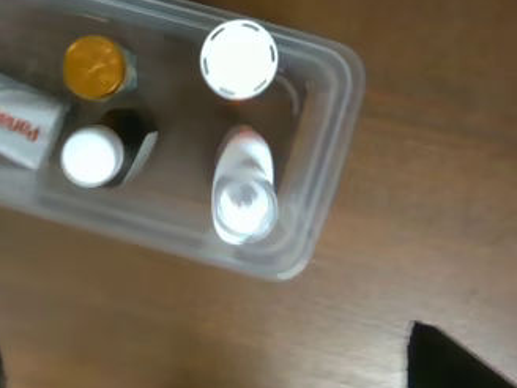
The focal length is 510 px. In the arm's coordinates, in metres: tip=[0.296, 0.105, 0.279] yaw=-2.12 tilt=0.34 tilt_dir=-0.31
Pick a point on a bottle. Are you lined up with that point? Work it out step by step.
Bottle: pixel (243, 201)
Going straight down, the gripper lands at: (212, 215)
Gap right in the picture ~ 0.015 m
Gap up in the picture ~ 0.008 m
Picture right, in the arm's axes = (cos(yaw), sin(yaw)) = (cos(-2.12), sin(-2.12)) = (-0.522, -0.853)
Picture up, in the arm's axes = (-sin(yaw), cos(yaw)) = (0.853, -0.522)
Move = gap right * picture right + gap up * picture up = 0.015 * (-0.522, -0.853) + 0.008 * (0.853, -0.522) = (-0.001, -0.017) m
Goal = tip + move = (0.296, 0.105) + (-0.001, -0.017) = (0.295, 0.088) m
Length of the move = sqrt((-0.001)**2 + (-0.017)**2) = 0.017 m
Lined up (within 0.02 m)? 0.017 < 0.02, so yes
